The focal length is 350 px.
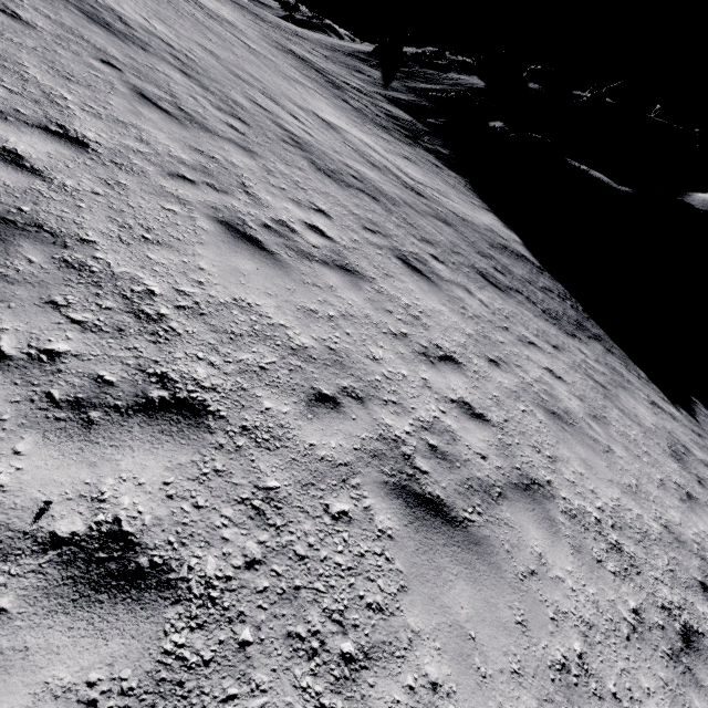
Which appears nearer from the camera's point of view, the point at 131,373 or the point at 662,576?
the point at 131,373

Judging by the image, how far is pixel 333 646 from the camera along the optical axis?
2102 millimetres

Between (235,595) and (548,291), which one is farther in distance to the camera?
(548,291)

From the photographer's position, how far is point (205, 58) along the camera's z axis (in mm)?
11898

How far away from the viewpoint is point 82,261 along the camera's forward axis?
313cm

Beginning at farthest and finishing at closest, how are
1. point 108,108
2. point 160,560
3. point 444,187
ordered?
point 444,187 → point 108,108 → point 160,560

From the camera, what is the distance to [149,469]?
2250mm

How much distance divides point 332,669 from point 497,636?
1.44 m

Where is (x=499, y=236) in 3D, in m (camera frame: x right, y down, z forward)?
(6.93, -5.61, 16.86)

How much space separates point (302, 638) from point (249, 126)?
1056 cm

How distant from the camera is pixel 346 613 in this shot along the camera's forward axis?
2.26 metres

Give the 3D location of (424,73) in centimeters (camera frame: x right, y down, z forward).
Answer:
(795, -3174, 4006)

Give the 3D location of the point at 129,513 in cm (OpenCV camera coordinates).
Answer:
(-129, 92, 203)

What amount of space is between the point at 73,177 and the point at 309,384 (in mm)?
3454

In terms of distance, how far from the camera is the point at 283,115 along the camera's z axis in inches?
481

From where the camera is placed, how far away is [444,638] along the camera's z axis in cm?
248

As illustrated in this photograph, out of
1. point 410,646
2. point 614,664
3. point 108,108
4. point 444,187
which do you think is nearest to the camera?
point 410,646

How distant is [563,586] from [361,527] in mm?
2289

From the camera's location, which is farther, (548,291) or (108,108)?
(548,291)

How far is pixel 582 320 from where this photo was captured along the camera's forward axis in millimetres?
13641

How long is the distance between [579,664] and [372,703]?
80.8 inches

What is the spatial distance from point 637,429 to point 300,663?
9.25 meters

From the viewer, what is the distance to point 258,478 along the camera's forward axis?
258cm
